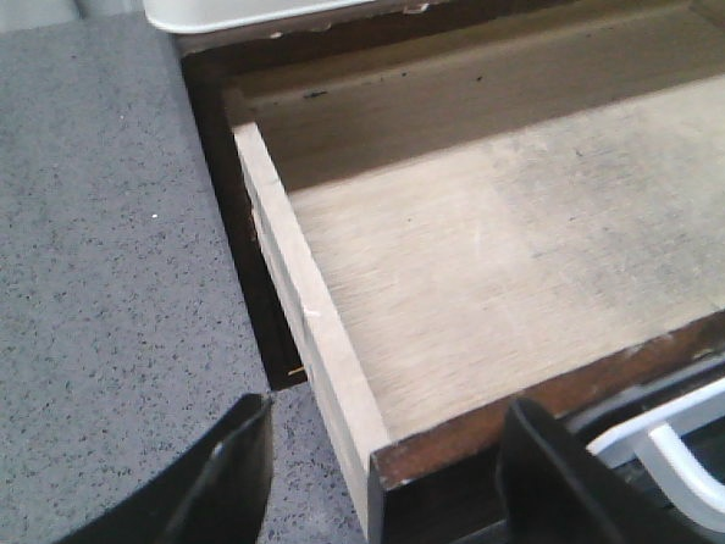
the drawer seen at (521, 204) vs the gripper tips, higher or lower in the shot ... higher
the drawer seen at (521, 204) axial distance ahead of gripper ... 17.4cm
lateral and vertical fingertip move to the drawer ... 6.3cm right and 0.2cm up
